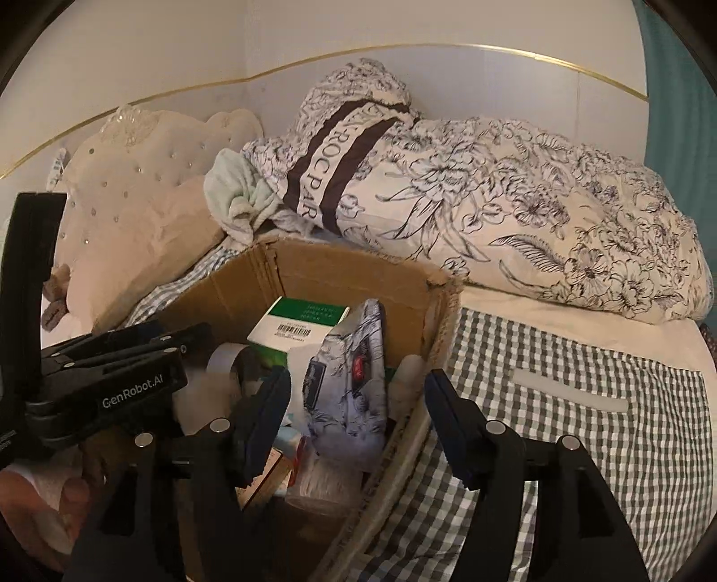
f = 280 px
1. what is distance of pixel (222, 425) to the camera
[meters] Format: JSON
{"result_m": 0.070}
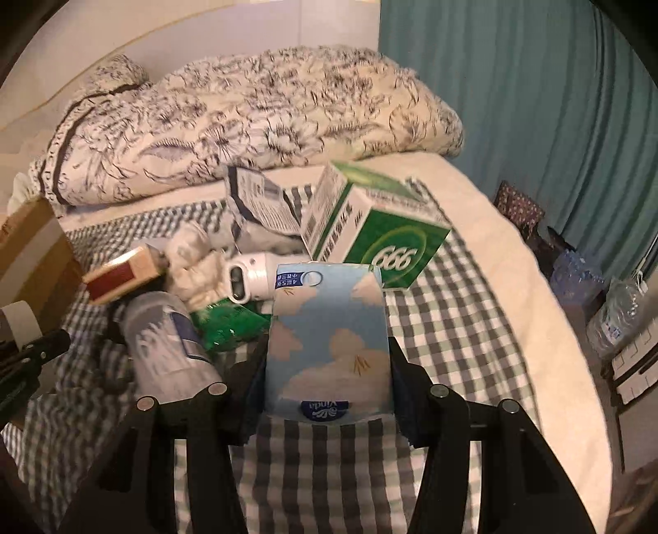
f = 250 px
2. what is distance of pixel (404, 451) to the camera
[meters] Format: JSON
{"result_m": 0.138}
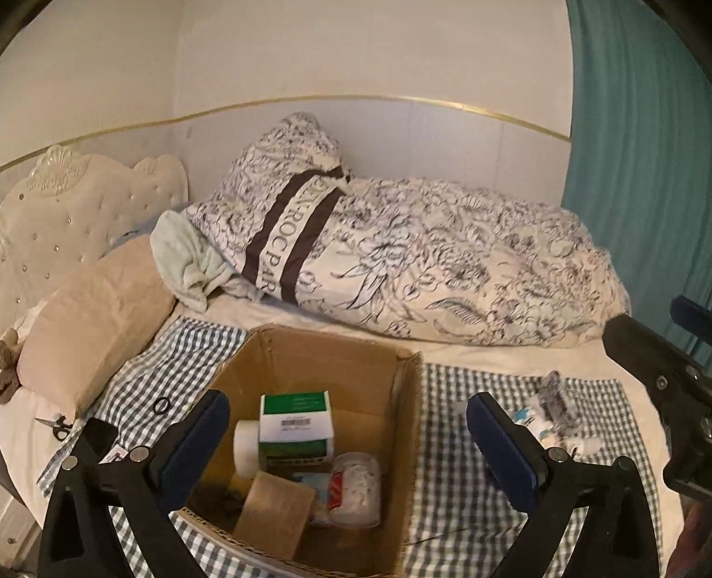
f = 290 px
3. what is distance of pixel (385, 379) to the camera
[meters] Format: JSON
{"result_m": 0.385}
